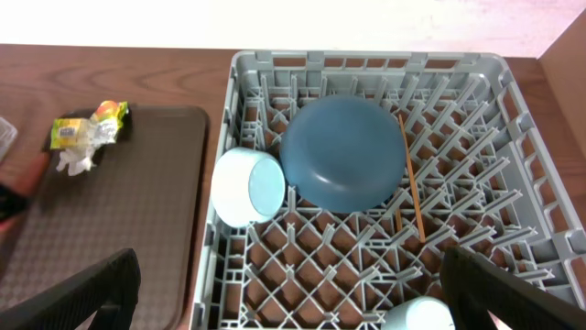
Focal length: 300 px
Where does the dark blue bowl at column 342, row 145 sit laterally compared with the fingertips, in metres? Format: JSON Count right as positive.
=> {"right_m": 0.074}
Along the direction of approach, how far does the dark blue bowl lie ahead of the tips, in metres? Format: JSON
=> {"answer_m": 0.334}
